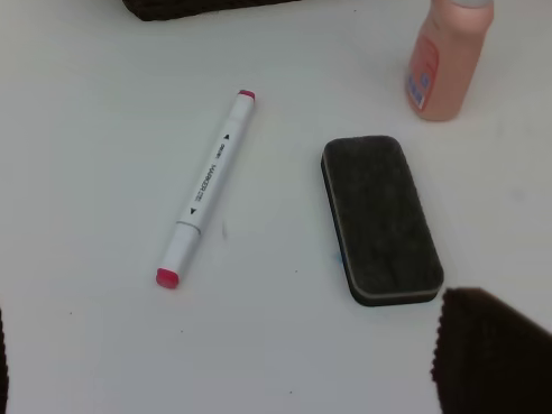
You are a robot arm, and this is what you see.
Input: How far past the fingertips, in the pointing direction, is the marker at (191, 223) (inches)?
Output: 11 in
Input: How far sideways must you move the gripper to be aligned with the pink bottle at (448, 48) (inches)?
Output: 6 in right
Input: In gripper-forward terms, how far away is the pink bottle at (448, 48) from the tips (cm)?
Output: 32 cm
